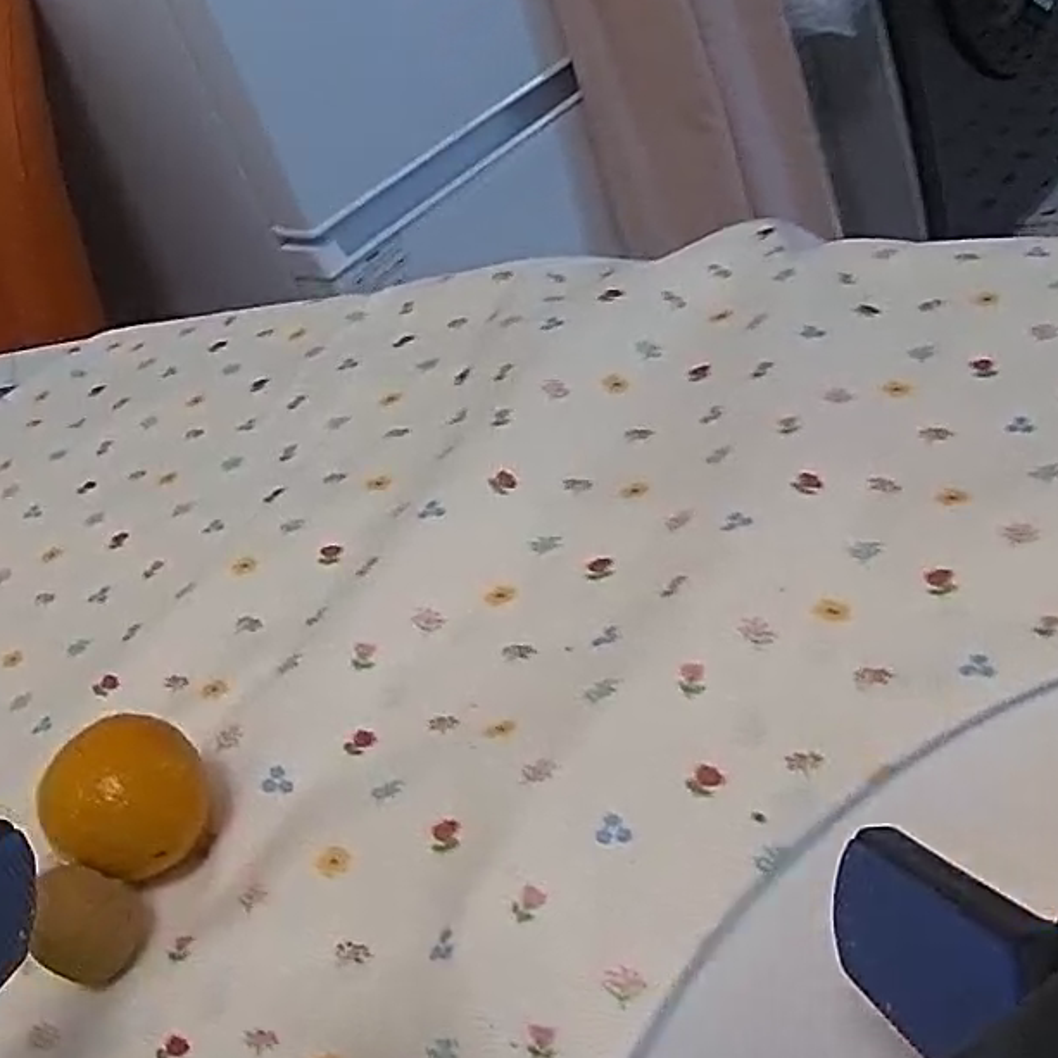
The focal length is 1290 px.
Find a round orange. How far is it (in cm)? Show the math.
Location: (128, 786)
Edge pixels: (86, 728), (164, 872)
Size in the image = sqrt((164 - 86)^2 + (872 - 728)^2) = 164 px
True size ≈ 3.7 cm
Distance from the camera = focal length * true size / size in the image = 1290 * 3.7 / 164 = 29.1 cm
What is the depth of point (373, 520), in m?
0.366
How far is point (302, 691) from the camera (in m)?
0.312
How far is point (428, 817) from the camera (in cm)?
26.6
